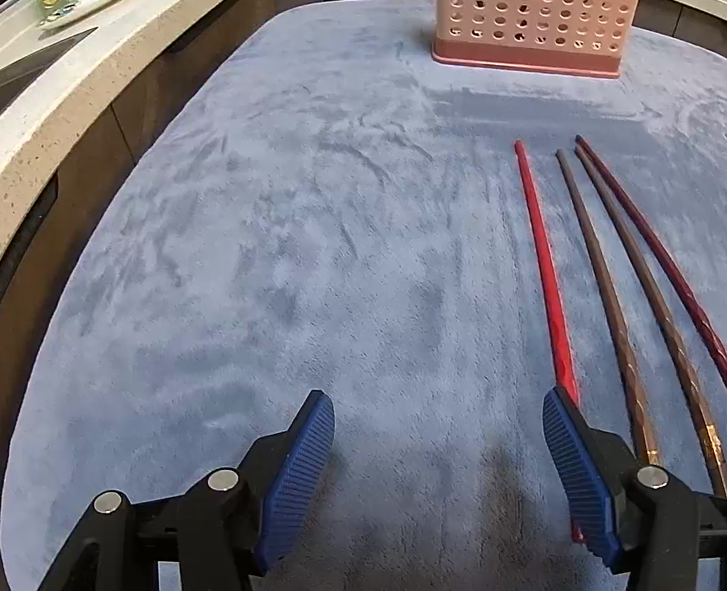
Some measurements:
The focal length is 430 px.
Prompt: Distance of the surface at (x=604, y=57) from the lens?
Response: About 30.1cm.

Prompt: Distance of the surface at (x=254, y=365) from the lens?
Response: About 18.7cm.

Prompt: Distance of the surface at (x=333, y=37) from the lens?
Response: About 38.8cm.

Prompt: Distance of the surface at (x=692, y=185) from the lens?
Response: About 22.5cm.

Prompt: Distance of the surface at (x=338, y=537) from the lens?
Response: About 14.3cm.

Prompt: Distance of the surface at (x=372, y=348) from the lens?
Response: About 18.7cm.

